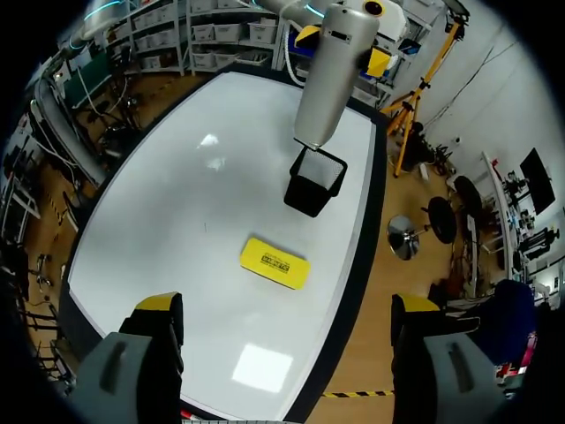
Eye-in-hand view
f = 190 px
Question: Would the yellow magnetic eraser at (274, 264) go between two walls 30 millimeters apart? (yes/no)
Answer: no

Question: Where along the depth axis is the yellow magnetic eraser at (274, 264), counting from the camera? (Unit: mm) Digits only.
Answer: 283

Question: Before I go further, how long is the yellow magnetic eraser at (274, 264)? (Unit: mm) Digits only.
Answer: 110

